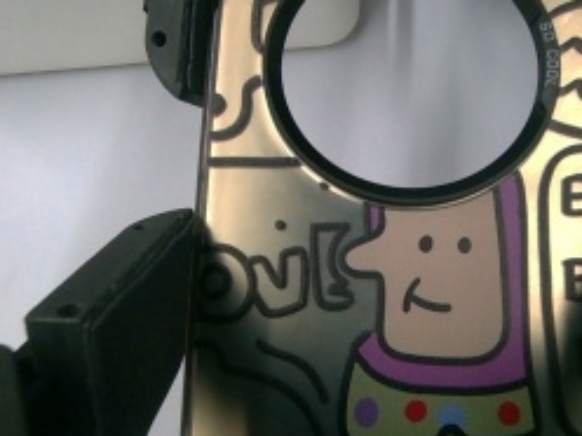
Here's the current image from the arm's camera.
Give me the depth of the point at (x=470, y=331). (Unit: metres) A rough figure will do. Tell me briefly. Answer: The scene depth at the point at (x=470, y=331) is 0.08 meters.
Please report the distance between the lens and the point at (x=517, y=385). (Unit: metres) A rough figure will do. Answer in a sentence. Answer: The z-distance from the camera to the point at (x=517, y=385) is 0.08 meters.
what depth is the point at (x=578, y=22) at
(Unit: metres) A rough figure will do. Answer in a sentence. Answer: From where the picture was taken, the point at (x=578, y=22) is about 0.09 meters away.
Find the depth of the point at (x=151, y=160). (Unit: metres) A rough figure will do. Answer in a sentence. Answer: The distance from the camera to the point at (x=151, y=160) is 0.27 meters.
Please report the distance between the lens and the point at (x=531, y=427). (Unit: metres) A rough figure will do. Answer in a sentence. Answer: The range from the camera to the point at (x=531, y=427) is 0.08 meters.
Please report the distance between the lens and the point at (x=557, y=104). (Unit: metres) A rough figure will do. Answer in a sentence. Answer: The estimated depth of the point at (x=557, y=104) from the camera is 0.09 meters.
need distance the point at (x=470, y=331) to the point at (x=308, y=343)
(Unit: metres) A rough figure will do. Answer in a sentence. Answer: The Euclidean distance from the point at (x=470, y=331) to the point at (x=308, y=343) measures 0.03 meters.
